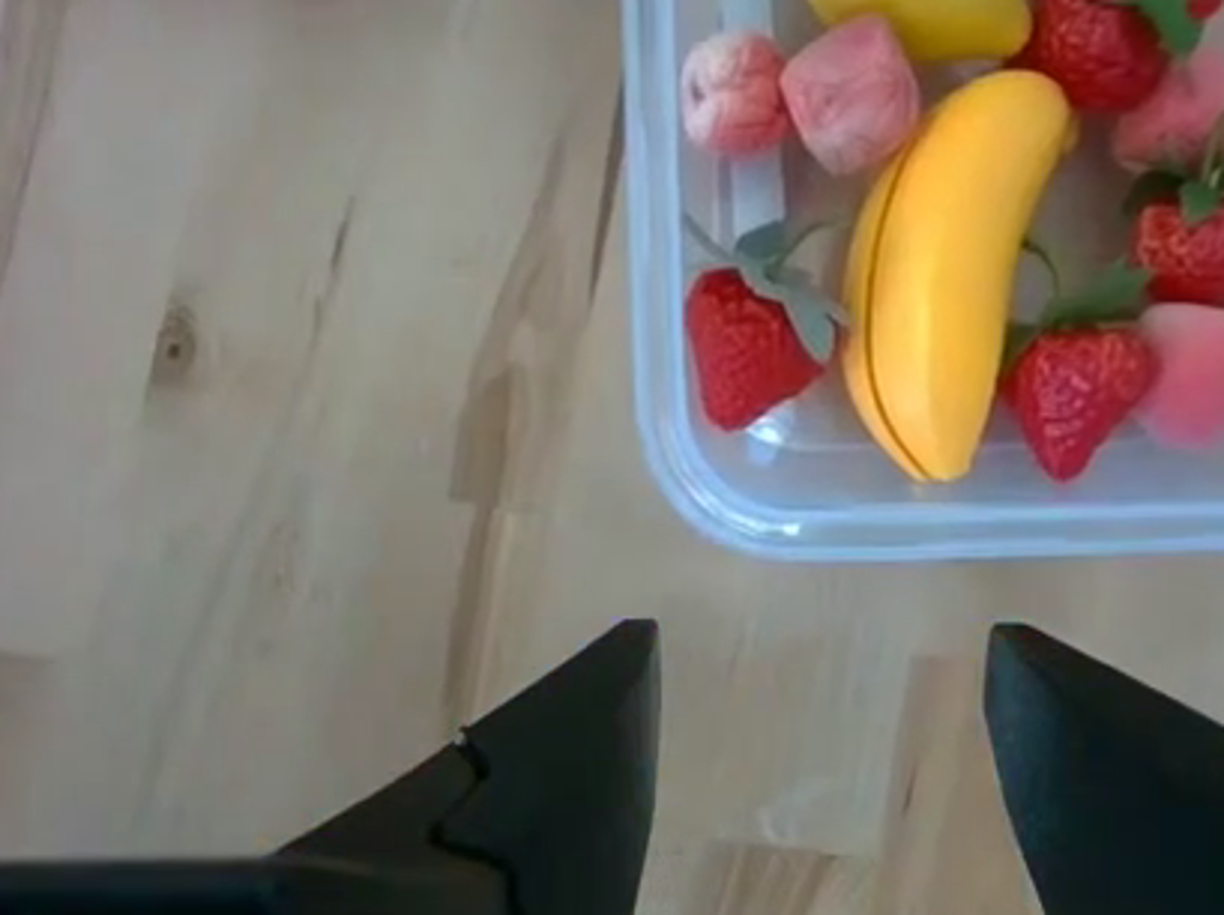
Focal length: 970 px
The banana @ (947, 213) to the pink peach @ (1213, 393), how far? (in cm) 7.3 centimetres
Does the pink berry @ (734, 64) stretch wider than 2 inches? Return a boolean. false
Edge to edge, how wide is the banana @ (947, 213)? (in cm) 3.4 centimetres
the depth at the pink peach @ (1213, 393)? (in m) 0.215 metres
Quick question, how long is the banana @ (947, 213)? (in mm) 86 millimetres
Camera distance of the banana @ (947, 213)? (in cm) 20.2 centimetres
